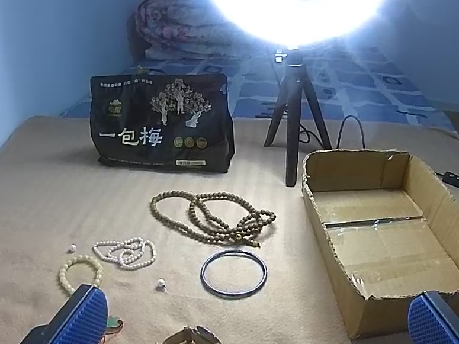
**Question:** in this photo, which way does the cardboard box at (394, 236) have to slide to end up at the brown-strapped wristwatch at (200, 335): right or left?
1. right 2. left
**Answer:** 2

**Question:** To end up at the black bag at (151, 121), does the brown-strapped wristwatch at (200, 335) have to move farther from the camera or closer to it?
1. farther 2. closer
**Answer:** 1

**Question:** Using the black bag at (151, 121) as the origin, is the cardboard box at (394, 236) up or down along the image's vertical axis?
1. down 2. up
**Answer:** 1

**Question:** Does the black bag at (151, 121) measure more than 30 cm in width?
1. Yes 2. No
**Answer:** 2

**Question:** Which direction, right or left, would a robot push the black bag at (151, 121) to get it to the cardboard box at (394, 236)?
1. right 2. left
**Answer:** 1

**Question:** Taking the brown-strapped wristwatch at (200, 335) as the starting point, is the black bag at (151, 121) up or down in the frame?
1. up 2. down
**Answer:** 1

